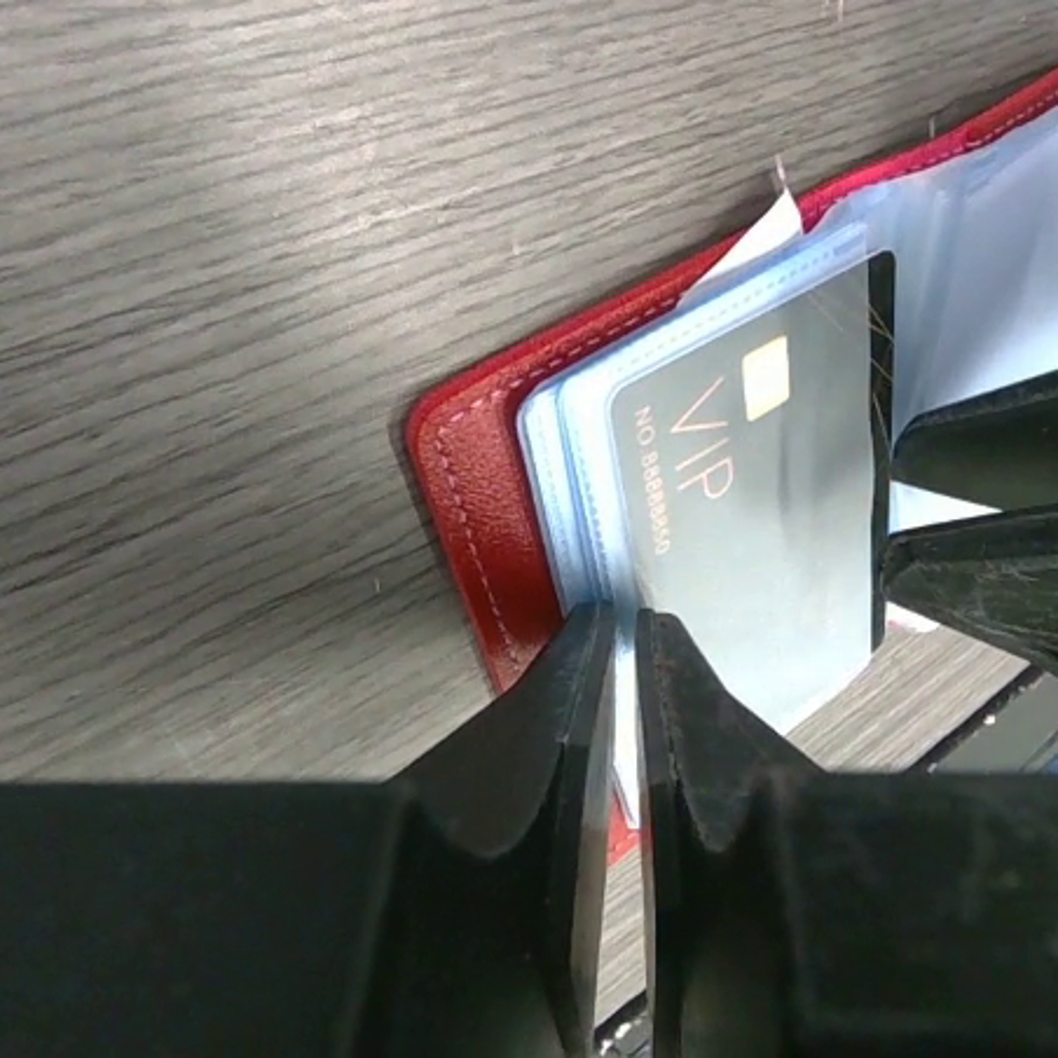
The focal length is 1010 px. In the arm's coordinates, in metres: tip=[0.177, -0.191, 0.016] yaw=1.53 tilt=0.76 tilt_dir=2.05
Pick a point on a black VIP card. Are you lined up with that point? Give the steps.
Black VIP card: at (757, 420)
Where the gripper would land, going straight down: (581, 599)
Error right in the picture ~ 0.025 m
Error up in the picture ~ 0.027 m
Picture right, in the arm's axes = (cos(yaw), sin(yaw)) = (cos(1.53), sin(1.53)) = (0.041, 0.999)
Picture up, in the arm's axes = (-sin(yaw), cos(yaw)) = (-0.999, 0.041)
Move = error right * picture right + error up * picture up = 0.025 * (0.041, 0.999) + 0.027 * (-0.999, 0.041) = (-0.026, 0.026) m
Target = tip + move = (0.177, -0.191) + (-0.026, 0.026) = (0.151, -0.165) m
Length of the move = sqrt((-0.026)**2 + 0.026**2) = 0.037 m
Lined up (within 0.02 m)? 0.037 >= 0.02, so no
